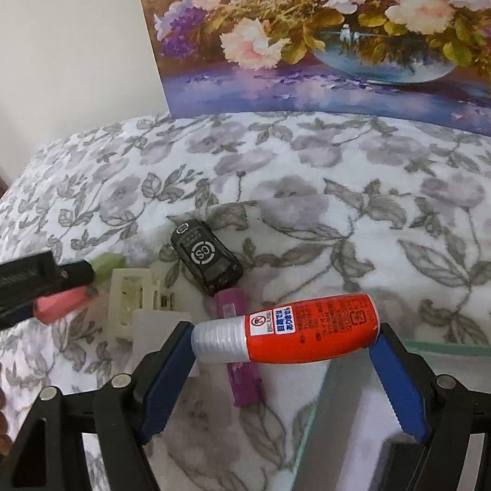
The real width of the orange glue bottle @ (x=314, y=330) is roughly 2.3 cm.
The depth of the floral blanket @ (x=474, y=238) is 19.1 cm.
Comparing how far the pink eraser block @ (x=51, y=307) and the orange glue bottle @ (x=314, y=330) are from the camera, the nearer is the orange glue bottle.
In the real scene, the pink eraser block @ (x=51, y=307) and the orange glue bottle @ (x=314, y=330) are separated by 20.9 cm, point to point.
